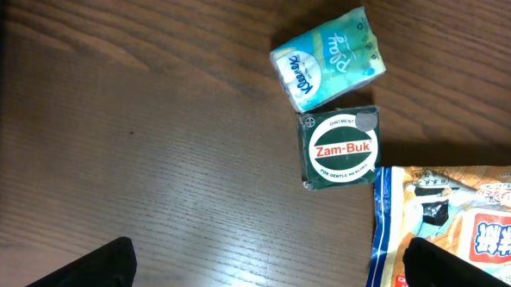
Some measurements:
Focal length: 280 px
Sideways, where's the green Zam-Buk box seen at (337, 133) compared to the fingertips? Close to 5.6 centimeters to the right.
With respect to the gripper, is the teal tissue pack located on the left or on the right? It's right for the teal tissue pack.
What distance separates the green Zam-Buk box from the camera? I'd estimate 22.2 centimeters.
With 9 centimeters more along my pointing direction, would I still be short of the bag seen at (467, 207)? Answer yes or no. yes
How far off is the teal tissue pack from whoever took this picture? Maybe 20.2 centimeters.
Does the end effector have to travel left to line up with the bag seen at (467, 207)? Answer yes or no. no
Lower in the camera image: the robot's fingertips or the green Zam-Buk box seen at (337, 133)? In the camera image, the robot's fingertips appear lower than the green Zam-Buk box seen at (337, 133).
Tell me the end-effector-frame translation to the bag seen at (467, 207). Shift 17.9 centimeters to the right, 7.8 centimeters down and 13.2 centimeters forward.
